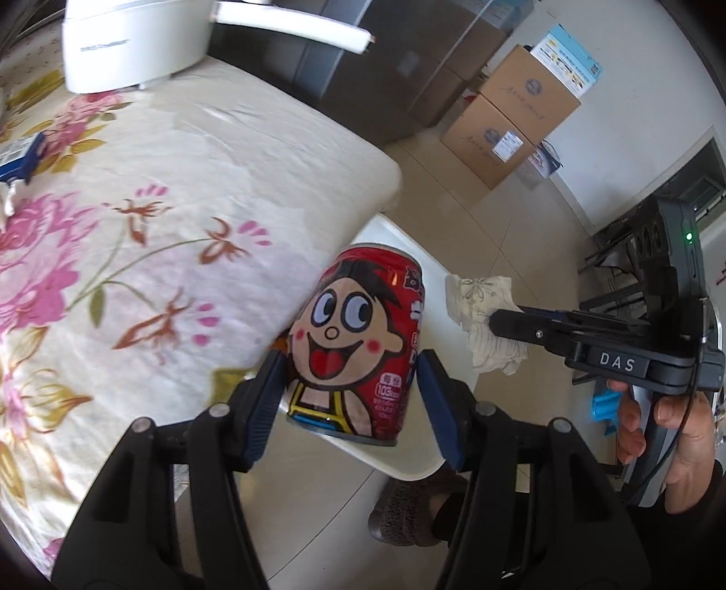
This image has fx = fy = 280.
The width of the red can at x=359, y=345 is 5.5 cm.
Comparing how far the flowered tabletop at x=136, y=236 and the red can at x=359, y=345 are from the camera, the nearer is the red can.
